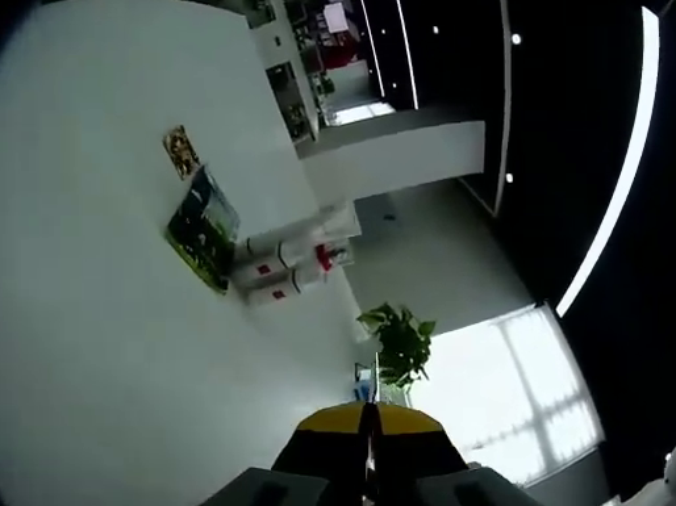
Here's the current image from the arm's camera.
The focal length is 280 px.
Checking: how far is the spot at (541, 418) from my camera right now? 5.4 ft.
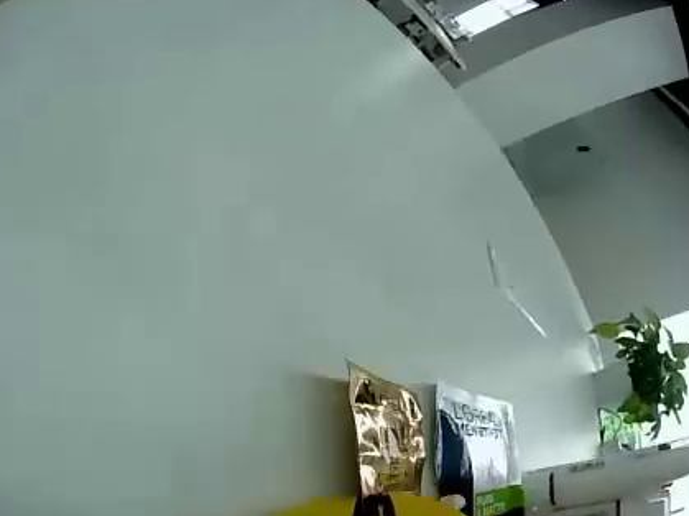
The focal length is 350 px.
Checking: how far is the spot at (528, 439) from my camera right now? 0.8 ft.
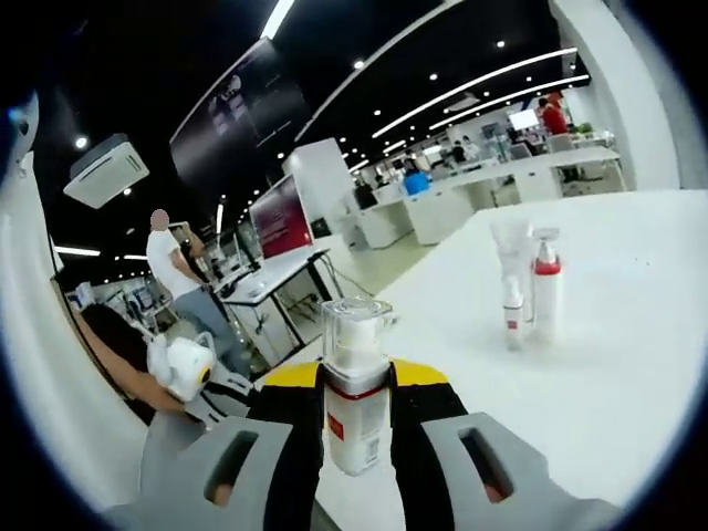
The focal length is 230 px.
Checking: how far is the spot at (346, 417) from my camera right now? 0.3 ft.
